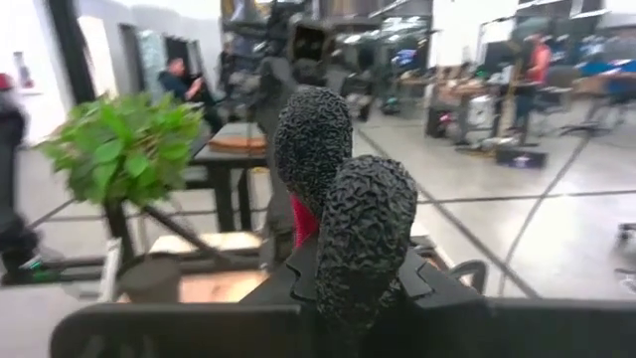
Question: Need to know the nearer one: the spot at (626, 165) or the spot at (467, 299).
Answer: Closer: the spot at (467, 299)

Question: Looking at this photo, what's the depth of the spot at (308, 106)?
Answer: Around 0.09m.

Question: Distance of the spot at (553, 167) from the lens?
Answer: The spot at (553, 167) sits about 4.04m away.

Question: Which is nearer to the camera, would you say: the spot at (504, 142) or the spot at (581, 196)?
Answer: The spot at (581, 196).

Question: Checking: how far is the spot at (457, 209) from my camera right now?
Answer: It's about 3.04m away.

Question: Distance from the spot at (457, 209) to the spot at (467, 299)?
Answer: Approximately 3.27m.

